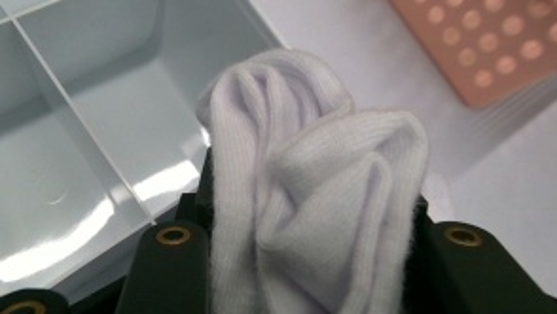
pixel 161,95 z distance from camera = 7.5 inches
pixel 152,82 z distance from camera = 7.5 inches
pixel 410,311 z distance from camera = 3.0 inches
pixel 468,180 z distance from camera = 9.5 inches
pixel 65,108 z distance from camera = 5.4 inches
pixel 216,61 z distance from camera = 6.4 inches
